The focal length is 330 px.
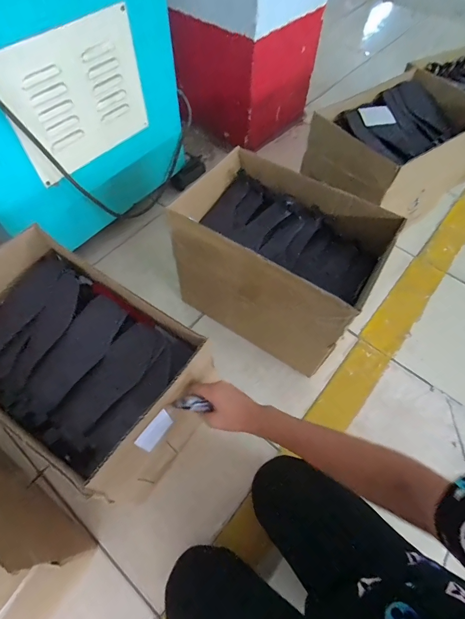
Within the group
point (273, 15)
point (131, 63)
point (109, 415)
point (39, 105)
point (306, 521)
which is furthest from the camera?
point (273, 15)

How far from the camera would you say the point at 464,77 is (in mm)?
1139

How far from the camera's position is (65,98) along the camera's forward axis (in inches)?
29.32

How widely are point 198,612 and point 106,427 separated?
349mm

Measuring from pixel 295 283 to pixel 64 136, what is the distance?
0.635m

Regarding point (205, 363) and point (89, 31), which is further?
point (89, 31)

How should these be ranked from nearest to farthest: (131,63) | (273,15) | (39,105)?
(39,105), (131,63), (273,15)

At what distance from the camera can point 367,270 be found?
0.853 m

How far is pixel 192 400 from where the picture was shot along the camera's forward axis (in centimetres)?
55.0

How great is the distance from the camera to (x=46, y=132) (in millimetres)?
737

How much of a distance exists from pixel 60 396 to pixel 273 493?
1.476 feet

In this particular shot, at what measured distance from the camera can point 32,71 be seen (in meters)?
0.664

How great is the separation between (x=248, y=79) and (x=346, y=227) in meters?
0.725

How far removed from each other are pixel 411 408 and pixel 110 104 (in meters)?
1.102

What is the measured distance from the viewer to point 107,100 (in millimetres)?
823

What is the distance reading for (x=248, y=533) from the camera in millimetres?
651

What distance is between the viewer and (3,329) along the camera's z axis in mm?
643

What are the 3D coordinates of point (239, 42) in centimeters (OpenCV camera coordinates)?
(2.3, -87.2, 108.7)

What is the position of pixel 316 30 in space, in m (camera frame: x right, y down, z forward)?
(0.316, -1.046, 1.252)

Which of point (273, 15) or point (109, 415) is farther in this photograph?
point (273, 15)

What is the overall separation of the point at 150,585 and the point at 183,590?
0.510 ft

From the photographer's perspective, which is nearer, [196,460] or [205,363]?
[205,363]

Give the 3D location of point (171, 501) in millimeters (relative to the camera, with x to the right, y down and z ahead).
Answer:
(-142, 451, 782)
